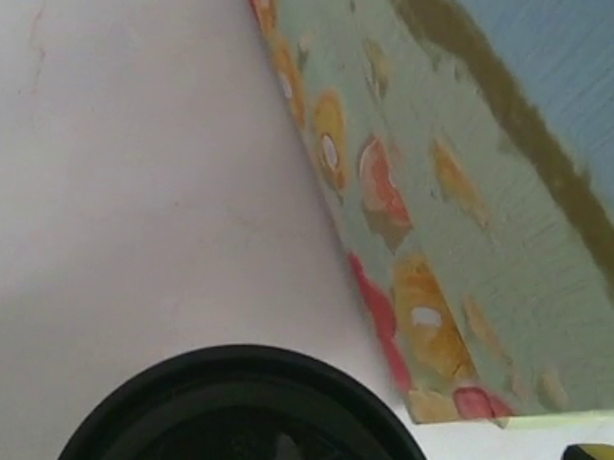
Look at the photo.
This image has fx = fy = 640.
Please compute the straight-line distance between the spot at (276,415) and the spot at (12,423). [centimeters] 14.7 centimeters
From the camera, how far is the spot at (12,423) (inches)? 8.9 inches
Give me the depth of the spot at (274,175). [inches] 10.7 inches
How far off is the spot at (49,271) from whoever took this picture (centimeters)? 24.5 centimeters
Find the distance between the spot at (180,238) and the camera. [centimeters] 25.7 centimeters
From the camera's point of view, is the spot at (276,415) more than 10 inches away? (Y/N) N
